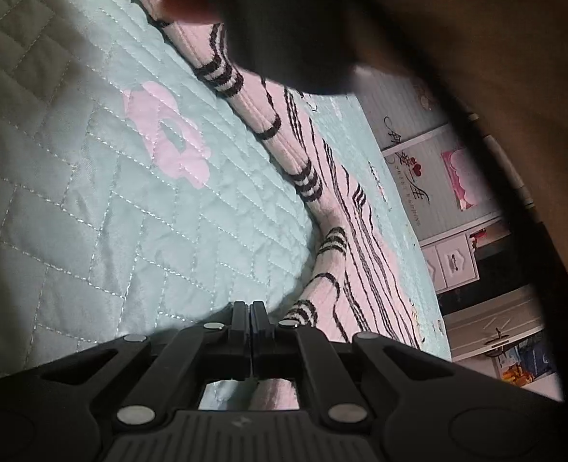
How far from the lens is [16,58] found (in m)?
0.079

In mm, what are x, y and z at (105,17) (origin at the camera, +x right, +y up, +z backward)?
(-79, 99, -128)

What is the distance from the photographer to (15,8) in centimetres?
7.9

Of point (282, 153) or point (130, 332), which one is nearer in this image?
point (130, 332)

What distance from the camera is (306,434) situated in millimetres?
57

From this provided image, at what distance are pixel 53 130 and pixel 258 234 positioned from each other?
12.3 cm

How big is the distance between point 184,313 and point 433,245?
2537 millimetres

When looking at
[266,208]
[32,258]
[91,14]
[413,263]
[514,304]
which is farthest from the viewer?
[514,304]

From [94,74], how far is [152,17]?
0.250 ft

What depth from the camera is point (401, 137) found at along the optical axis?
7.303ft

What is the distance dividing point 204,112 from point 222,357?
0.135 m

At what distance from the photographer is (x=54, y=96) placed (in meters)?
0.093

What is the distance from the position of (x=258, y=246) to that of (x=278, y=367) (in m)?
0.095

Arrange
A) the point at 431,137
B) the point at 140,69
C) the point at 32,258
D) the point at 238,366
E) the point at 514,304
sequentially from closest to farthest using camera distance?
the point at 32,258 < the point at 238,366 < the point at 140,69 < the point at 431,137 < the point at 514,304

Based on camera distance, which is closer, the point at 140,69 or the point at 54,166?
the point at 54,166

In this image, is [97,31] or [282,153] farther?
[282,153]

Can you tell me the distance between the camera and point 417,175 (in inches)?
89.66

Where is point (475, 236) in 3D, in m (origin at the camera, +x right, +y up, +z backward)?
(1.409, -0.049, -2.355)

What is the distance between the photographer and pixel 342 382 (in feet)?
0.246

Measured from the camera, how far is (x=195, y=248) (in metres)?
0.142

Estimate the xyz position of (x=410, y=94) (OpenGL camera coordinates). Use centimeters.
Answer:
(84.5, 87.4, -211.6)

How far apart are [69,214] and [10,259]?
0.025 m

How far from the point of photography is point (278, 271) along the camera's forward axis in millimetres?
203
